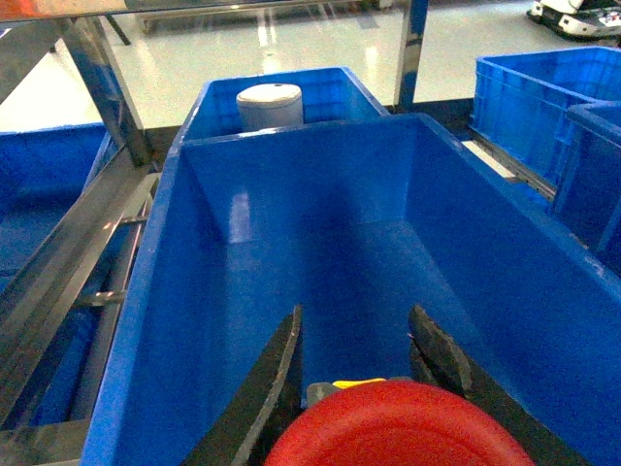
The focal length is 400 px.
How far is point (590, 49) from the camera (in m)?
0.938
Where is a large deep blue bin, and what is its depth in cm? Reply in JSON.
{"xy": [147, 321], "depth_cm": 27.9}
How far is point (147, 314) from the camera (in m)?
0.282
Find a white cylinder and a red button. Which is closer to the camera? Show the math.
White cylinder: at (270, 106), depth: about 82.5 cm
Red button: at (398, 427), depth: about 6.1 cm
Compare the depths: 6.1 < 82.5
Answer: red button
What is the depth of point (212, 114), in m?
0.835
